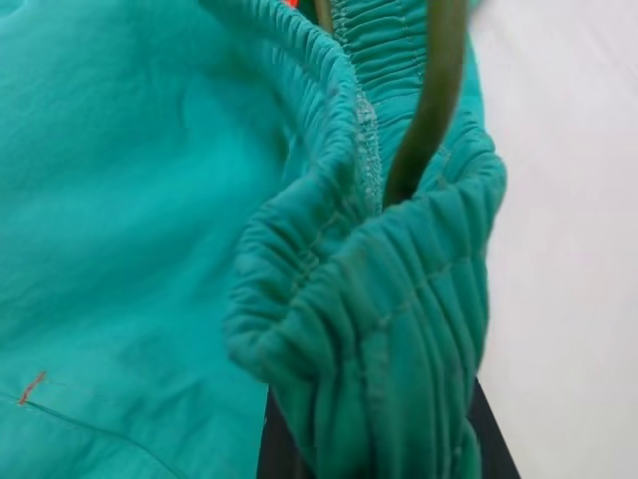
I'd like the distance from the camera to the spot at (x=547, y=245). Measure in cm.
19.4 cm

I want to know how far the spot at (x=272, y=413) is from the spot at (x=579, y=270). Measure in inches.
7.5 in

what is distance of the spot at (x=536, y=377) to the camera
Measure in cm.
17.2 cm

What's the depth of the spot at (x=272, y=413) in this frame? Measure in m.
0.062 m

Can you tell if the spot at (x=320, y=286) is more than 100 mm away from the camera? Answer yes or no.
No

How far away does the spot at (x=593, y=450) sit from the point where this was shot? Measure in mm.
168 mm

